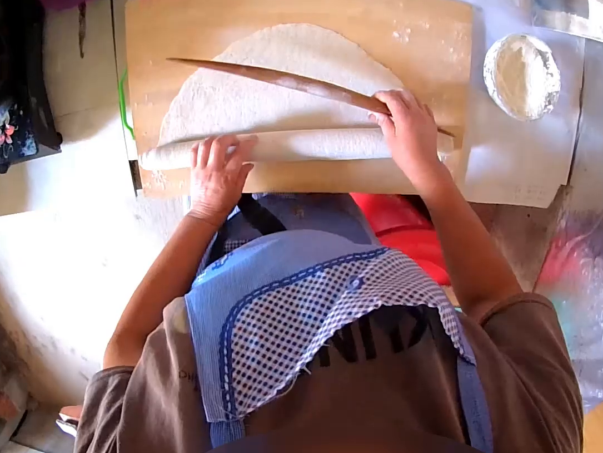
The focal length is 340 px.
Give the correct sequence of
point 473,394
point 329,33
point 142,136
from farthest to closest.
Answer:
1. point 142,136
2. point 329,33
3. point 473,394

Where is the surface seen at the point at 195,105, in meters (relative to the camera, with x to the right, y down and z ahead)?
(-0.163, -0.192, 0.496)

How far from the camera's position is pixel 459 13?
44.2cm

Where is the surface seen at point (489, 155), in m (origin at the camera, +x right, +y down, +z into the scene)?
(0.365, -0.143, 0.587)

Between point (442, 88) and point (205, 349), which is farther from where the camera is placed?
point (442, 88)

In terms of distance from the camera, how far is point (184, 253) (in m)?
0.43

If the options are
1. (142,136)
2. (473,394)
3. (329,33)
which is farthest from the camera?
(142,136)

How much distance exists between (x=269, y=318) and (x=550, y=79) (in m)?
0.61

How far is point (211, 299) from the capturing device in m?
0.27

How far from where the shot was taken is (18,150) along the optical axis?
1.457ft

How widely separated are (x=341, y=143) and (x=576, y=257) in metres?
0.56

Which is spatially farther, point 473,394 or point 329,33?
point 329,33

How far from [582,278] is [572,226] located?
0.376ft

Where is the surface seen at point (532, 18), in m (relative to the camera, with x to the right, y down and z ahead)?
(0.425, -0.391, 0.436)

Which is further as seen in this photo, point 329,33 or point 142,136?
point 142,136

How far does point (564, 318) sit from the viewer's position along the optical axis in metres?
0.57

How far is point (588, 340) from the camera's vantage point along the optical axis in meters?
0.48

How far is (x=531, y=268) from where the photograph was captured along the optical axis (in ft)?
2.37

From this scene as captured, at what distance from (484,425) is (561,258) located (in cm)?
63.7

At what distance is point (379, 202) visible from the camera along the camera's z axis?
1278 millimetres

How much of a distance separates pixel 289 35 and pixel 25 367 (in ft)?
9.72

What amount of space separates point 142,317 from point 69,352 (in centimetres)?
215.5

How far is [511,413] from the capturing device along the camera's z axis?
0.18 m
